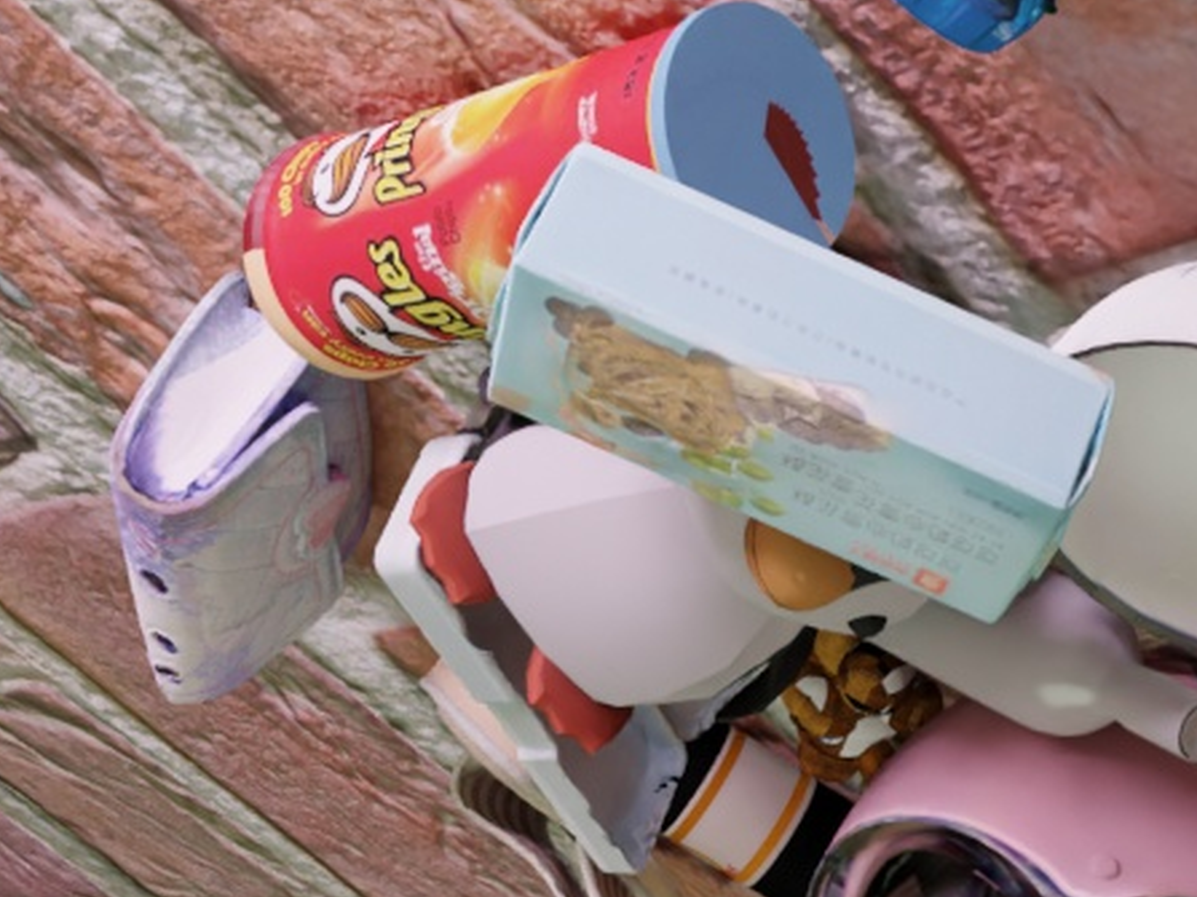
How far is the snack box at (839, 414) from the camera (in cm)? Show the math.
Opposite edges: (511, 260), (1073, 509)
Actual span across the view ≈ 17.9 cm
Span in pixels = √((1073 − 511)² + (509 − 260)²) = 615 px
Focal length ≈ 2460 px
Distance = focal length × actual span / span in pixels = 2460 × 17.9 / 615 = 71.6 cm
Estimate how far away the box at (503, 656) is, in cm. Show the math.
Opposite edges: (398, 494), (662, 818)
Actual span across the view ≈ 16.2 cm
Span in pixels = √((662 − 398)² + (818 − 494)²) = 418 px
Distance = focal length × actual span / span in pixels = 2460 × 16.2 / 418 = 95.3 cm
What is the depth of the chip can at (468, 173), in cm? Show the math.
Opposite edges: (244, 277), (845, 100)
Actual span across the view ≈ 20.5 cm
Span in pixels = √((845 − 244)² + (277 − 100)²) = 627 px
Distance = focal length × actual span / span in pixels = 2460 × 20.5 / 627 = 80.4 cm
